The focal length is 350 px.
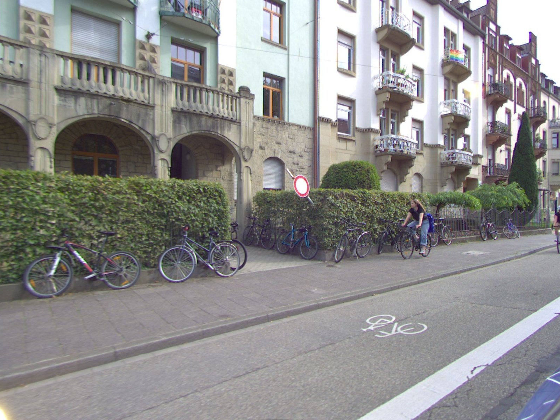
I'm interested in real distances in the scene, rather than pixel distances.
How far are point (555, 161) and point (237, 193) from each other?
45.8 meters

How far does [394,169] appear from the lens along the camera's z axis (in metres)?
21.4

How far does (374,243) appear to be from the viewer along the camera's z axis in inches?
428

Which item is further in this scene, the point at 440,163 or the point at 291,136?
the point at 440,163

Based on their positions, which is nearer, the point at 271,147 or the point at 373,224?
the point at 373,224

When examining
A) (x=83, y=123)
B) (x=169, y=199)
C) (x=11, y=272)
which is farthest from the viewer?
(x=83, y=123)

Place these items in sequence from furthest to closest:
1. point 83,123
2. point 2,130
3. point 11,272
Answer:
point 83,123 > point 2,130 > point 11,272

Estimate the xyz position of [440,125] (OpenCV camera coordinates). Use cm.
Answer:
(1135, -576, 2458)

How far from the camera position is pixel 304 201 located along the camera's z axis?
1017 cm

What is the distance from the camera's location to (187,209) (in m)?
6.93

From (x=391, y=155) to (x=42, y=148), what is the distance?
53.6ft

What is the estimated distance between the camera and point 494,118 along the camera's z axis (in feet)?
104

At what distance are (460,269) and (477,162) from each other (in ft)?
77.6

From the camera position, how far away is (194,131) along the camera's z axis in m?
11.2

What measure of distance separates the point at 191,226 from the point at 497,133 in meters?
31.6

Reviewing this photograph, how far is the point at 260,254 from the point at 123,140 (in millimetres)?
5906

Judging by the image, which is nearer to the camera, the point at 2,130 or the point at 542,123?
the point at 2,130

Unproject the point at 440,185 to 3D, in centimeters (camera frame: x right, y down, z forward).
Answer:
(1134, -169, 2463)

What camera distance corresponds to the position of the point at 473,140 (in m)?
28.7

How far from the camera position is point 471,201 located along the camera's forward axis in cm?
1772

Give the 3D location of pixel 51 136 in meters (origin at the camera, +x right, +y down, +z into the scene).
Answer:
(-6.68, -2.08, 10.12)

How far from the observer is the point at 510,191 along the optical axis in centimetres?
1997

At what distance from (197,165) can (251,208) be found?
2.62m
